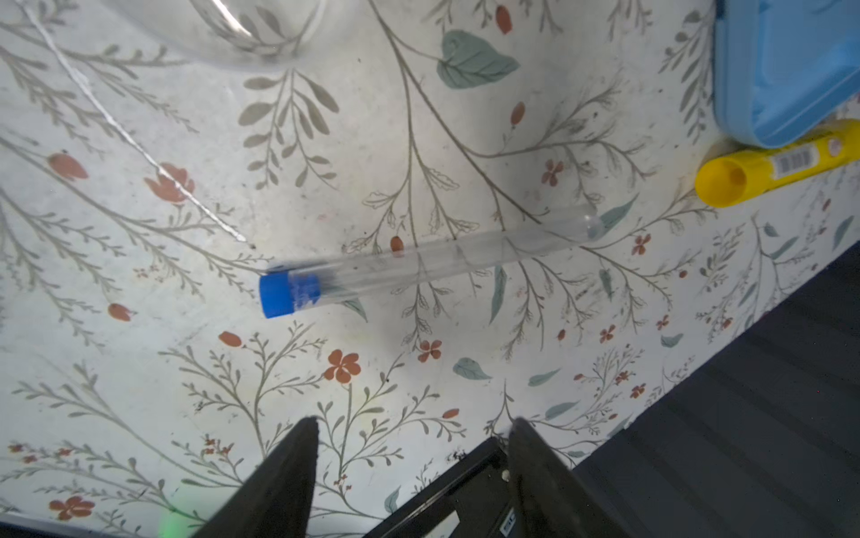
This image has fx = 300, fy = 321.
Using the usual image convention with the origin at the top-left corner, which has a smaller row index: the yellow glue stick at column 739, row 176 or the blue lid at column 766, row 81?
the blue lid
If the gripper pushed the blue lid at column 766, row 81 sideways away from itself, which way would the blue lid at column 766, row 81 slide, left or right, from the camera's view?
right
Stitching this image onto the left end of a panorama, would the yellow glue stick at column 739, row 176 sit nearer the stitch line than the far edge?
yes
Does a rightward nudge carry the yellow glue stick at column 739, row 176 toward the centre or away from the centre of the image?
away from the centre
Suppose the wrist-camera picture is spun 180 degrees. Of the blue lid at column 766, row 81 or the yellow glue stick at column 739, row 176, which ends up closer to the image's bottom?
the blue lid
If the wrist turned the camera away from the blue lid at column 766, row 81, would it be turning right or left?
left
